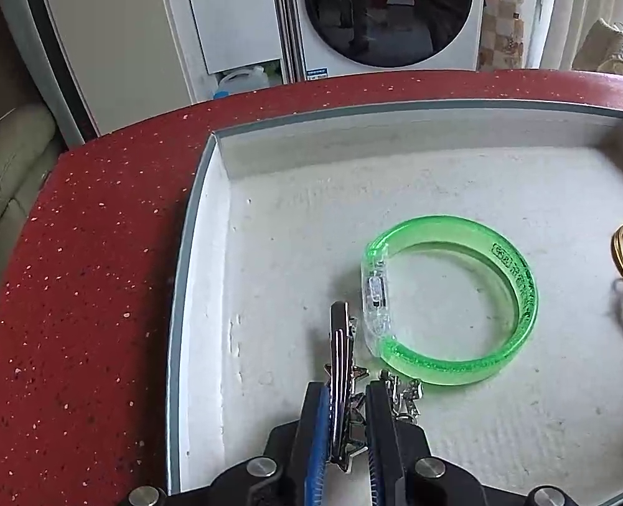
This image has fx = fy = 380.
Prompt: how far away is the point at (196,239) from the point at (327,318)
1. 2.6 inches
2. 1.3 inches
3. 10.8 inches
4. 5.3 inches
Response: 1.

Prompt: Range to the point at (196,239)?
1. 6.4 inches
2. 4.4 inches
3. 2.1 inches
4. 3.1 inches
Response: 1.

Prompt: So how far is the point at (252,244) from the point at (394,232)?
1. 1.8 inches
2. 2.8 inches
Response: 2.

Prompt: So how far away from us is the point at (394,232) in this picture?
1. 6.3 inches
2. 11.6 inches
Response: 1.

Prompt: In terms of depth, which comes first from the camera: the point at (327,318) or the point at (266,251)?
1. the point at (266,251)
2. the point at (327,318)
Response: 2.

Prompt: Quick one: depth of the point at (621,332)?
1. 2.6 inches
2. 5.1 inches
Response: 2.

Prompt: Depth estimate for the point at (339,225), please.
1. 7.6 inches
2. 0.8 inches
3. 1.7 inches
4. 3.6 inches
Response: 1.

